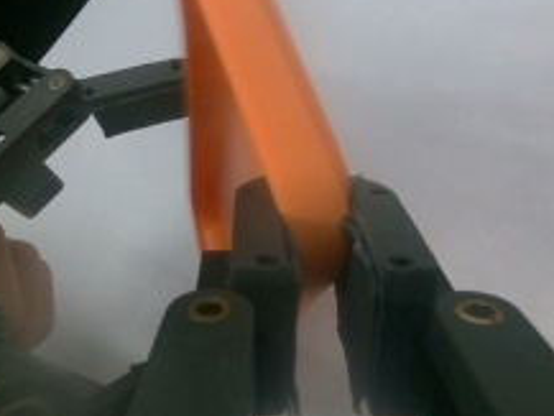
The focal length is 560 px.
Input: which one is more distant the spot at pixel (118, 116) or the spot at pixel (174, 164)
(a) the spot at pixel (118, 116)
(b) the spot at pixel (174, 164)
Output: b
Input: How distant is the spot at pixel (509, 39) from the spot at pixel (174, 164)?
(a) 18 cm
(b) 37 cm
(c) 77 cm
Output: a
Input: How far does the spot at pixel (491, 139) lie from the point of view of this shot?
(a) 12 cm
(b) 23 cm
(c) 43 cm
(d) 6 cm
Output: b
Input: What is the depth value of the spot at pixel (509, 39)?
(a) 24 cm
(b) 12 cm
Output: a
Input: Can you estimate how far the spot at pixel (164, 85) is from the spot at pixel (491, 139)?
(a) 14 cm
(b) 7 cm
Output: a
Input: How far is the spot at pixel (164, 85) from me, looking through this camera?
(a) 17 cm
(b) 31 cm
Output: a
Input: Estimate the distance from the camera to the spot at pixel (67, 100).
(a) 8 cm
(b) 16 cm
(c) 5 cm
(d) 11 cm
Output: b
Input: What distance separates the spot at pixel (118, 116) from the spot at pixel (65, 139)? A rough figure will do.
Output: 2 cm.
